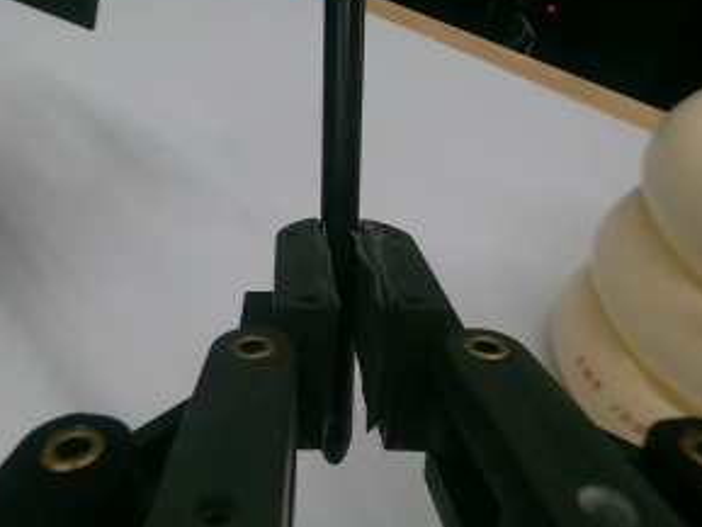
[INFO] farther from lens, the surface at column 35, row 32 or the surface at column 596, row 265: The surface at column 35, row 32.
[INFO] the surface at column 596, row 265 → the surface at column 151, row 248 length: 16 centimeters.
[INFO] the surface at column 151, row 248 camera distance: 21 centimeters.
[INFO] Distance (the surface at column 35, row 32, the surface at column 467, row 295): 34 centimeters.
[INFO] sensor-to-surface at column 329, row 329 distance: 8 centimeters.
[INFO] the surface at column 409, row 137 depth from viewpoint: 31 centimeters.
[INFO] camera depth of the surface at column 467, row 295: 22 centimeters.
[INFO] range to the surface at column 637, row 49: 147 centimeters.
